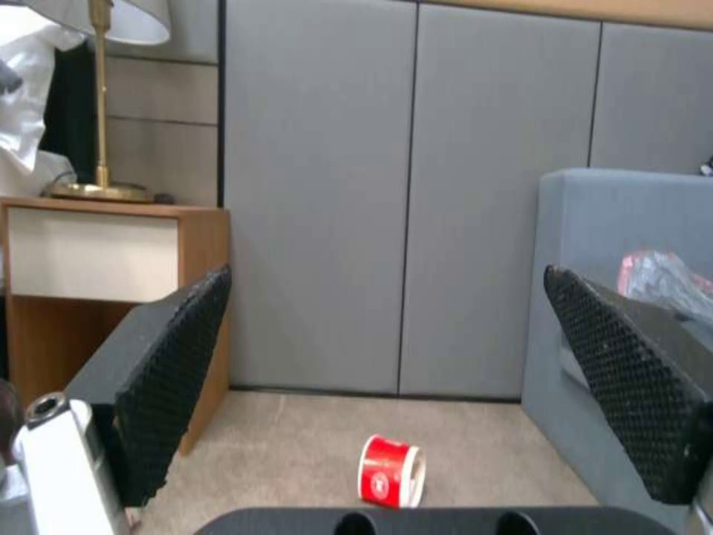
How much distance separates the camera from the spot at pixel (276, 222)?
Its depth is about 111.5 centimeters.
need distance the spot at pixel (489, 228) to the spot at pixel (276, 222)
It comes to 66.0 centimeters.
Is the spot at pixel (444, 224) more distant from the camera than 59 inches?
No.
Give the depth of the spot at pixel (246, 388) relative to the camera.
The camera is 118.4 centimeters from the spot at pixel (246, 388).
